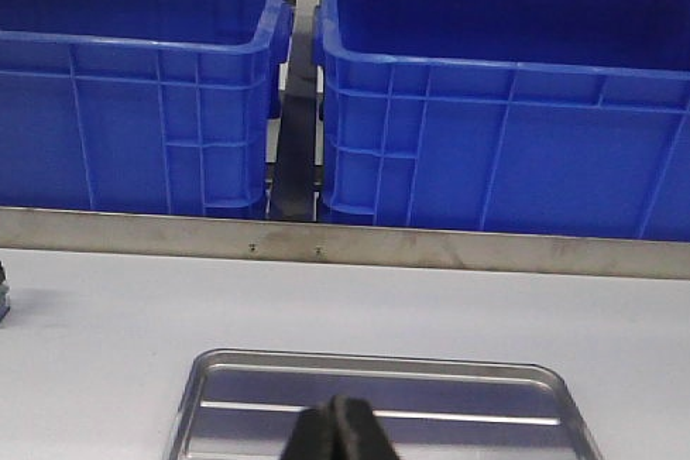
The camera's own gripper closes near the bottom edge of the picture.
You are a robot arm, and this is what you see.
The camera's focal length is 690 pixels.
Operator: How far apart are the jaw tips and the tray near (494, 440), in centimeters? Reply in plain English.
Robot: The straight-line distance between the gripper tips and the tray near (494, 440) is 29.1 centimetres.
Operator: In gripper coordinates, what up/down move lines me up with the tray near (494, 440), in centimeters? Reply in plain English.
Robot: For the arm to point straight at the tray near (494, 440), its up/down shift in the tool frame is 15.5 centimetres down.
